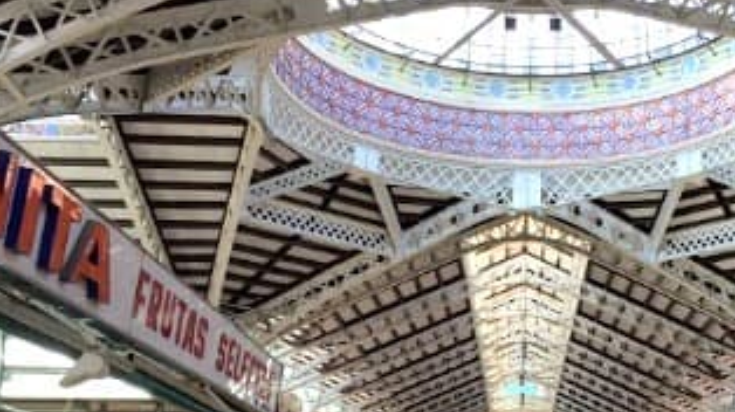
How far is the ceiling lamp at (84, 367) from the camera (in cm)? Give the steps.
Endpoints: (58, 383), (110, 366)
True size ≈ 19.2 cm
Apparent size = √((110 - 58)² + (383 - 366)²) = 55 px
Focal length ≈ 1280 px
Distance = focal length × true size / apparent size = 1280 × 19.2 / 55 = 446.8 cm
